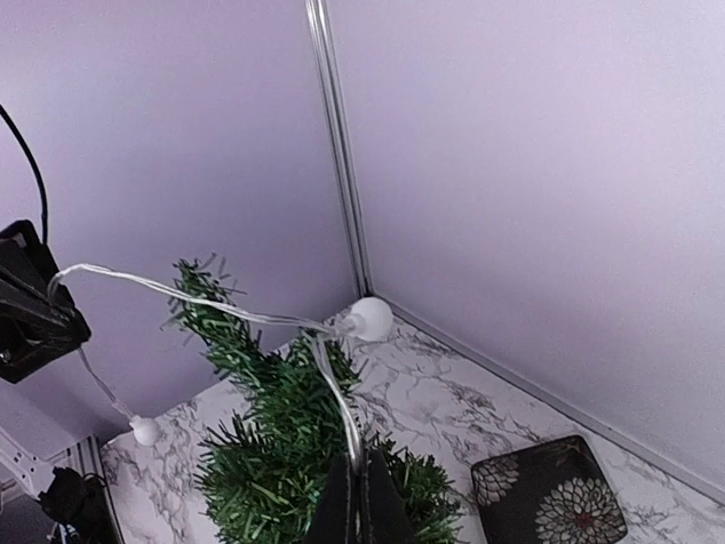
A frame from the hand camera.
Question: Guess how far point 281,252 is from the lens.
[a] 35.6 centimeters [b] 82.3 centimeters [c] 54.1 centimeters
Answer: [b] 82.3 centimeters

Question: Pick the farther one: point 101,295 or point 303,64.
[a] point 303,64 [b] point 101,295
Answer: [a] point 303,64

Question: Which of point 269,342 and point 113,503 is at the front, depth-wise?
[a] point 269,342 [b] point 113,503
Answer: [b] point 113,503

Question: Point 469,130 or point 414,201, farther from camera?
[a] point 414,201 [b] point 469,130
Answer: [a] point 414,201

